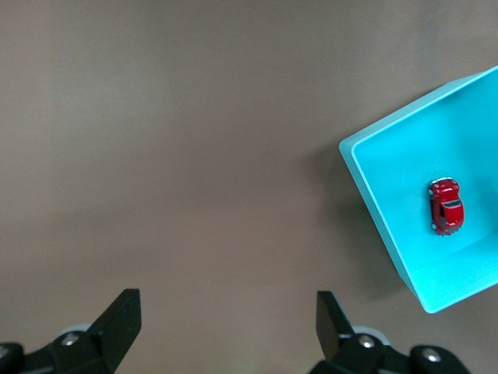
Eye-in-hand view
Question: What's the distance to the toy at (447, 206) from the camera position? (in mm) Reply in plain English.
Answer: I'd say 522 mm.

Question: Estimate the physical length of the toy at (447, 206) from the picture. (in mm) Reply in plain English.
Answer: 104 mm.

